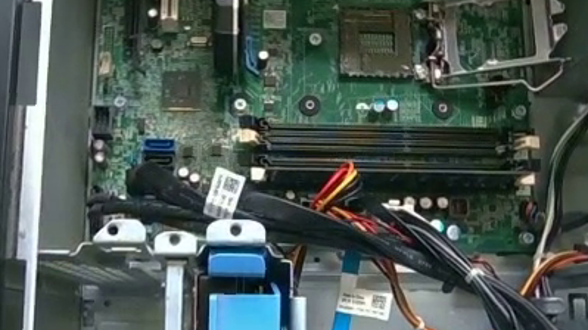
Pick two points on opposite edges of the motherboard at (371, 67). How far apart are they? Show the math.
Real size ≈ 23.1 cm
Opposite edges: (96, 67), (525, 67)
Size in the image = 525 − 96 = 429 px
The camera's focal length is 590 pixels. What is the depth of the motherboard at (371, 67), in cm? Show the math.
Depth = focal length × real size ÷ size in the image = 590 × 23.1 ÷ 429 = 31.8 cm
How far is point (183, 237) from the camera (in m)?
0.172
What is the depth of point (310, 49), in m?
0.331
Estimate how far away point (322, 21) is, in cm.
33.3
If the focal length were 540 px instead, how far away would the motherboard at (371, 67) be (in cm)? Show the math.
Depth = focal length × real size ÷ size in the image = 540 × 23.1 ÷ 429 = 29.1 cm
